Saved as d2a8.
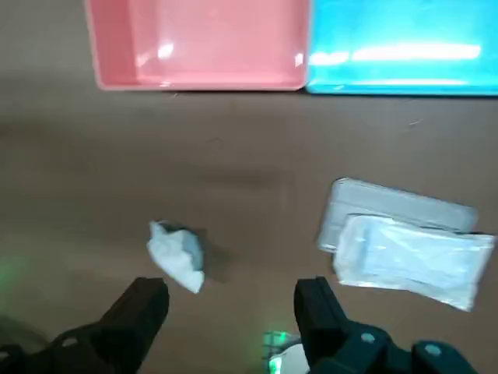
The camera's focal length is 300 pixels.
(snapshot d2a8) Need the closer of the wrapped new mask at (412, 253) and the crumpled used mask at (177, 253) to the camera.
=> The wrapped new mask.
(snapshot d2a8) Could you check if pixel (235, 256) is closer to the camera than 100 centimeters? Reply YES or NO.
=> YES.
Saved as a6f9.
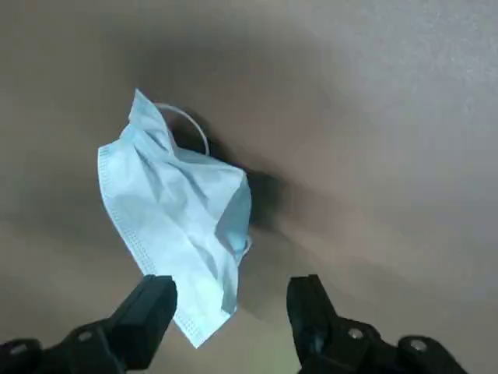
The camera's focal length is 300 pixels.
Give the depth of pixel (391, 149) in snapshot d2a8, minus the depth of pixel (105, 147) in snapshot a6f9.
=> 27.9 centimeters.
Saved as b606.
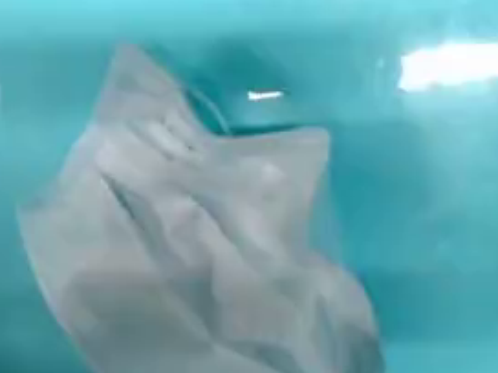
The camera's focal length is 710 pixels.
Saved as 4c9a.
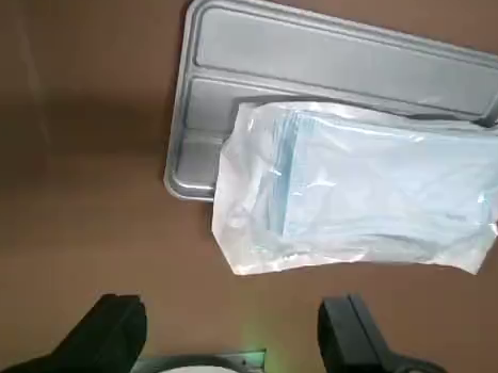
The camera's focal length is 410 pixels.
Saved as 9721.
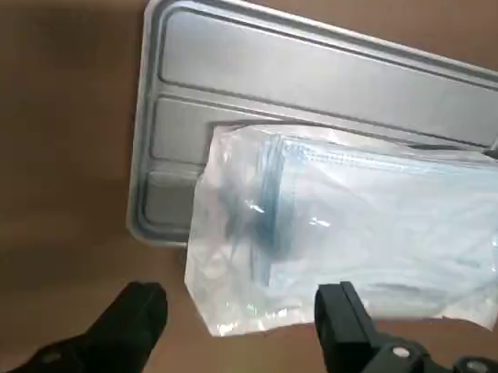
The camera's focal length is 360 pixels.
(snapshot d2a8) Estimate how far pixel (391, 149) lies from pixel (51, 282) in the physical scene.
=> Approx. 86.7 centimeters.
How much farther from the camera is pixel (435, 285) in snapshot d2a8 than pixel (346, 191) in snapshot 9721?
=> 31.4 centimeters.
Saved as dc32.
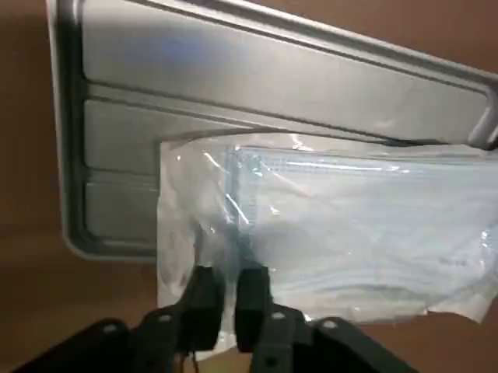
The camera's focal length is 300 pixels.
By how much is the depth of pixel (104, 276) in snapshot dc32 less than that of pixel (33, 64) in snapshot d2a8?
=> 39.8 centimeters.
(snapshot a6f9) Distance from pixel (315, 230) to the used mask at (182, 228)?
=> Approx. 9.6 centimeters.
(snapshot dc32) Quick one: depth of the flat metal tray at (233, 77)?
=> Approx. 14.5 centimeters.
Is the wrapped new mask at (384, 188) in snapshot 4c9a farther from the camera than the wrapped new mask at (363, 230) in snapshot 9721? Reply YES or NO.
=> YES.
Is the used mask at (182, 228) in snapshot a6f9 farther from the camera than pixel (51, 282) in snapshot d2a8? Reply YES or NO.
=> NO.
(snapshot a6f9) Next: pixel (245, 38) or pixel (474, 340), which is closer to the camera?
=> Pixel (245, 38).
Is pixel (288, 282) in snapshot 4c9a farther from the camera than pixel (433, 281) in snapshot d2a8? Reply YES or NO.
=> NO.
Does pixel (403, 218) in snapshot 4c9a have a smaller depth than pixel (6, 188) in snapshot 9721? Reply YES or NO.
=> NO.
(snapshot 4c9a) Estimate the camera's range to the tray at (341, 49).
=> Approx. 26.0 centimeters.
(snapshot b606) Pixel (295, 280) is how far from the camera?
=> Approx. 24.1 centimeters.
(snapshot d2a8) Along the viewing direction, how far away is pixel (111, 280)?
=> Approx. 73.5 centimeters.
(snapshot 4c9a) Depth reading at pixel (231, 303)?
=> Approx. 41.1 centimeters.
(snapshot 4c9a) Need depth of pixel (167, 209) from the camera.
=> Approx. 32.5 centimeters.
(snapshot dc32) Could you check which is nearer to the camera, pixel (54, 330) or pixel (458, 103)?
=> Pixel (458, 103).
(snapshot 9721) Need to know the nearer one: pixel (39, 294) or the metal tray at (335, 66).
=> The metal tray at (335, 66).
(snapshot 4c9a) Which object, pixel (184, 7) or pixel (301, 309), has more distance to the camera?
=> Pixel (301, 309).
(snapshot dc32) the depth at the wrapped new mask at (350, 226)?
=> Approx. 18.3 centimeters.
